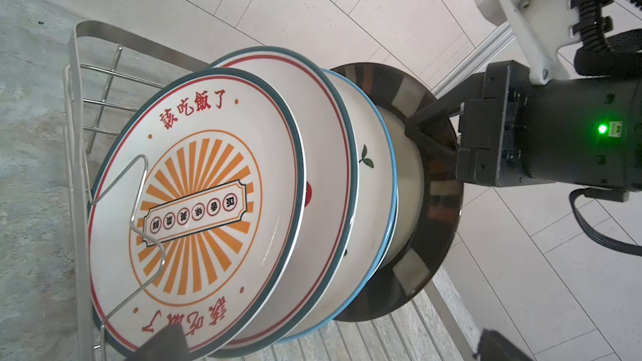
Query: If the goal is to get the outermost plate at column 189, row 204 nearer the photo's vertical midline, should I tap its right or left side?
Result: Left
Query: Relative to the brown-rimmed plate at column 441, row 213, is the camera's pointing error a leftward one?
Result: Yes
